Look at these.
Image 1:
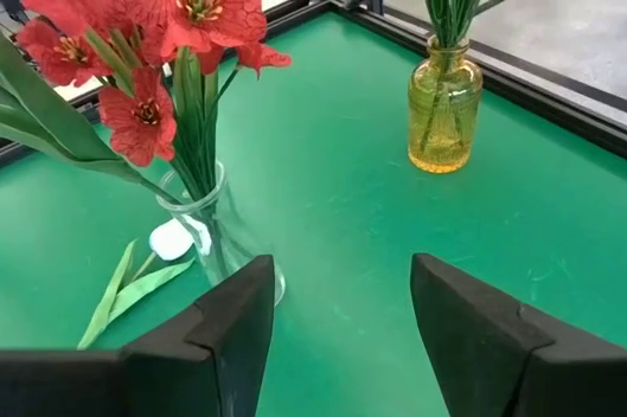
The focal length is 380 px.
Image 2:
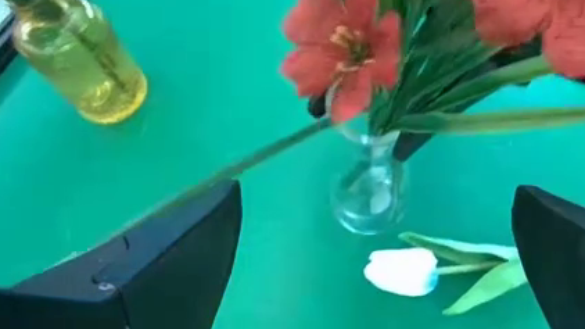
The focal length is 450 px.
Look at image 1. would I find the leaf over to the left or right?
left
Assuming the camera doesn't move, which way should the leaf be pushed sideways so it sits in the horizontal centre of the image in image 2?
left
